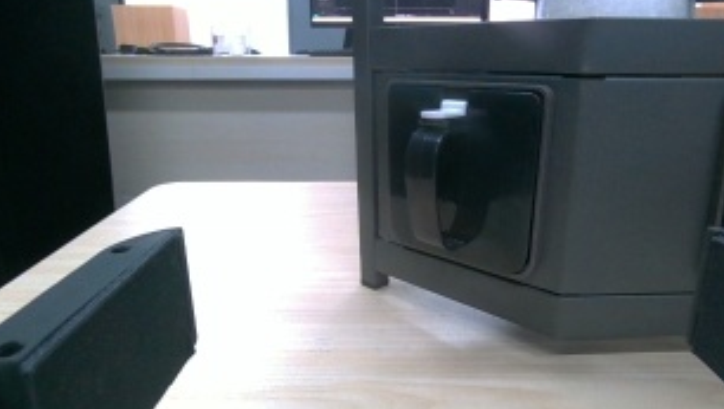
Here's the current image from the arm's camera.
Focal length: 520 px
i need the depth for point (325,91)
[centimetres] Its depth is about 160 cm.
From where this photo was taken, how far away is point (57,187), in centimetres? Around 135 cm.
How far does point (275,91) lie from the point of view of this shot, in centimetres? It's 160 cm away.
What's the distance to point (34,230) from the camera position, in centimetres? Somewhere near 137 cm.
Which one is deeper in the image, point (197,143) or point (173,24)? Point (173,24) is more distant.
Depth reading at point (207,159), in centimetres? Somewhere near 167 cm.
